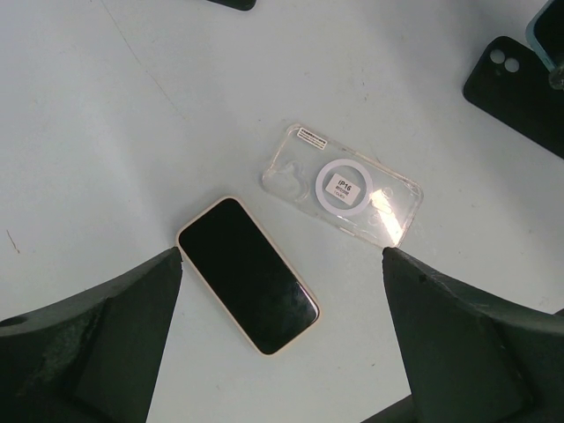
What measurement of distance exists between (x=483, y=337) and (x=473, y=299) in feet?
0.053

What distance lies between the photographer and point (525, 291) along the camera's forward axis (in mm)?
348

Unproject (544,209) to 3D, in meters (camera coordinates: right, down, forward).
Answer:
(0.268, -0.005, 0.352)

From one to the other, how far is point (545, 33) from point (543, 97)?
0.081 meters

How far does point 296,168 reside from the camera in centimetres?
34.4

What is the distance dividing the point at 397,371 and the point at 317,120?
263 mm

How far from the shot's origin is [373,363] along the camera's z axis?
33.9 cm

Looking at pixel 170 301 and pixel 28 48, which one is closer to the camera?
pixel 170 301

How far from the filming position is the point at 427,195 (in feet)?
1.143

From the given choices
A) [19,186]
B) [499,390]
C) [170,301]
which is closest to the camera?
[499,390]

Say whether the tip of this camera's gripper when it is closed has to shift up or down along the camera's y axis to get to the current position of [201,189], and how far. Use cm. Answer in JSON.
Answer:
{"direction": "up", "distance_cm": 4.3}

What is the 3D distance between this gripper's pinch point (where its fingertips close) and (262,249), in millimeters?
180

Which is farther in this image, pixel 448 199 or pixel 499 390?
pixel 448 199

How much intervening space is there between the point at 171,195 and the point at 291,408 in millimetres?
239

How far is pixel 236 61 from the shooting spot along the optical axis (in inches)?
13.69

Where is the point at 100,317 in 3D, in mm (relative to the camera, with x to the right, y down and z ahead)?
(-45, 25, 84)

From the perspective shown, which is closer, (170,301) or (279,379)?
(170,301)

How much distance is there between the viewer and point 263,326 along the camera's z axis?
0.325 m

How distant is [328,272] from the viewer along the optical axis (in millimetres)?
341

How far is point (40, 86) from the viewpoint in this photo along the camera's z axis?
1.111 feet

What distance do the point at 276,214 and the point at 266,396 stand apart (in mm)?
177

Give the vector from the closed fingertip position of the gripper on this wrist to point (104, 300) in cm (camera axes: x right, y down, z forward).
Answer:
(-4.5, 0.5, -6.1)

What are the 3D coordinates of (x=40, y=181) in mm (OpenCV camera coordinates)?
(-240, -32, 334)

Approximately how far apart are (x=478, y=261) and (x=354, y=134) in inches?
7.08

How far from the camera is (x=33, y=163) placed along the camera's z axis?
0.334m

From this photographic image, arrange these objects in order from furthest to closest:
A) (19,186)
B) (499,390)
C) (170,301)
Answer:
(19,186), (170,301), (499,390)

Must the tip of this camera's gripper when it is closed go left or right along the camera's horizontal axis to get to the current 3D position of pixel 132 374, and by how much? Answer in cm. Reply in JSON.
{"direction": "left", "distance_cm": 4.3}
